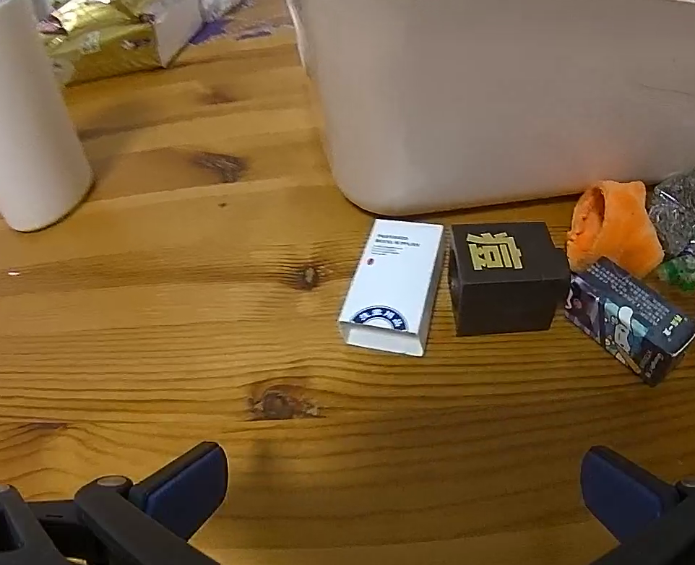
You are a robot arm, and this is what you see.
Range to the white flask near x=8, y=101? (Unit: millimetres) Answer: 232 mm
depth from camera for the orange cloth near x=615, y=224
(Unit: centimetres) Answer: 20.6 cm
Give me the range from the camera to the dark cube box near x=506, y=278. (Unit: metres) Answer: 0.189 m
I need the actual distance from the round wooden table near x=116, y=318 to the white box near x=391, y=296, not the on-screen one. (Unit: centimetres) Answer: 12.9 cm
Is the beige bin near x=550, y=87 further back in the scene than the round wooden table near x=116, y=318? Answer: no
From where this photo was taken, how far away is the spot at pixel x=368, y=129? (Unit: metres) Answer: 0.213 m
